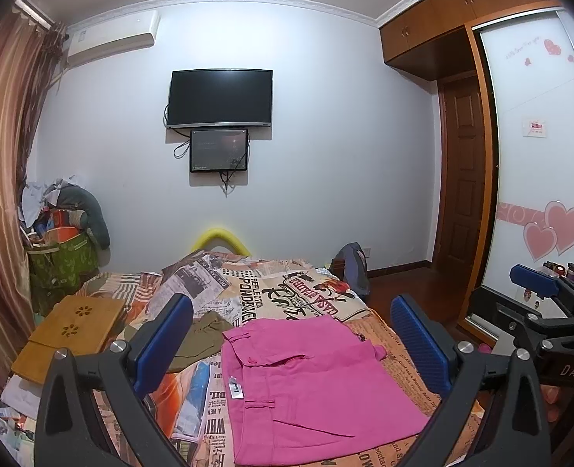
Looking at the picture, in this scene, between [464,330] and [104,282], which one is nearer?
[104,282]

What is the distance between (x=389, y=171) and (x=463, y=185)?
779 mm

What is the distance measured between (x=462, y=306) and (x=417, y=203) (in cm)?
123.8

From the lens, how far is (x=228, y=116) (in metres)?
1.46

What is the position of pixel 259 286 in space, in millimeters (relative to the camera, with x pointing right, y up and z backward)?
(-104, -197, -875)

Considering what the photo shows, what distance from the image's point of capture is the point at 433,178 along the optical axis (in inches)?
83.97

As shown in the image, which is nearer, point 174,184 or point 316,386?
point 316,386

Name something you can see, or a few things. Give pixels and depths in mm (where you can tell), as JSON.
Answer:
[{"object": "backpack", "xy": [353, 265], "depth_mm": 1799}, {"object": "wooden lap tray", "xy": [72, 335]}, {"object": "newspaper-print bedspread", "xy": [291, 288], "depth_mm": 848}, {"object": "olive garment", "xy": [201, 338], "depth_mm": 588}]

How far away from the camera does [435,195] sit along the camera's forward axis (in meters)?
2.15

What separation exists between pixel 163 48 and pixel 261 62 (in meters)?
0.80

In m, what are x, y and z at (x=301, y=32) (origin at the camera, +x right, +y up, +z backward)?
(0.114, 1.656, -1.463)

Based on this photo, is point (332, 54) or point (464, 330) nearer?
point (464, 330)

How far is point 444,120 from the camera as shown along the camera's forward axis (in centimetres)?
185.8

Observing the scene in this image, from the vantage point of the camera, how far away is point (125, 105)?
1281mm

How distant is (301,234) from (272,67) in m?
1.34

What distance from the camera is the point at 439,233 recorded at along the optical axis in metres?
2.14

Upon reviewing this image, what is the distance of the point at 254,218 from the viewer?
175.1 cm

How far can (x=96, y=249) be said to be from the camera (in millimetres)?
1433
